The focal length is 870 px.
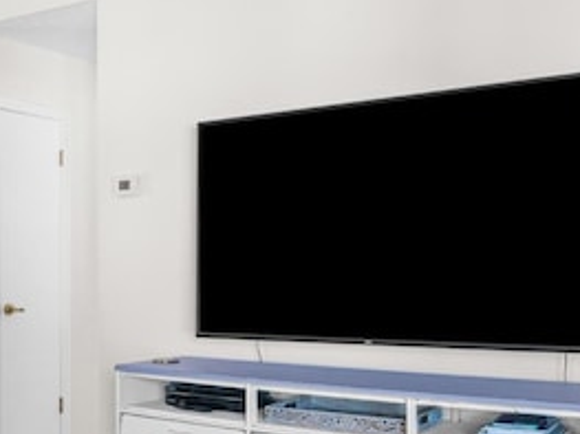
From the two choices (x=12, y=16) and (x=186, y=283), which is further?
(x=12, y=16)

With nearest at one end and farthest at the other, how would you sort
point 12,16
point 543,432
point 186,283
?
point 543,432
point 186,283
point 12,16

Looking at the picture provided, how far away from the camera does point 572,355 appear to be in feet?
9.56

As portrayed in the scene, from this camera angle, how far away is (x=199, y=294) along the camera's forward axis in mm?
3689

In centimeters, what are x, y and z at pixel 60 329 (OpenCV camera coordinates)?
(-136, 67, 508)

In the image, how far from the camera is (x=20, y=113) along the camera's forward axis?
4.92 metres

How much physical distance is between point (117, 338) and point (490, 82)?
6.51 feet

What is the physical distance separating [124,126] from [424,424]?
6.55 feet

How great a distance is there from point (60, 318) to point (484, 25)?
3.06 metres

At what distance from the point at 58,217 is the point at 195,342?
1.79m

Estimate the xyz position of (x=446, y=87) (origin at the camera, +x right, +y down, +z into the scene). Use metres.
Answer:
(0.56, -0.46, 3.23)

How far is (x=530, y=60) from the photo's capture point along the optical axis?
3.08 meters

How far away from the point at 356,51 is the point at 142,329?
5.03 ft

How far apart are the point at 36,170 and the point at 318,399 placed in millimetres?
2592

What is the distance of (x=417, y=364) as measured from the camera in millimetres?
3209

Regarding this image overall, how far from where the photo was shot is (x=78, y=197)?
526cm

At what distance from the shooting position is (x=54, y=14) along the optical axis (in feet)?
14.5

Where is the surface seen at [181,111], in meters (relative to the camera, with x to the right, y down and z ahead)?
(-0.48, -0.45, 3.85)

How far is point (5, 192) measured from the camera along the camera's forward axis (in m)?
4.79

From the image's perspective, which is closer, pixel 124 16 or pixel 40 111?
pixel 124 16

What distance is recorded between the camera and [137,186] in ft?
13.0

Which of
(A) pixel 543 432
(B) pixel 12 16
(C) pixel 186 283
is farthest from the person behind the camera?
(B) pixel 12 16

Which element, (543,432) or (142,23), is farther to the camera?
(142,23)
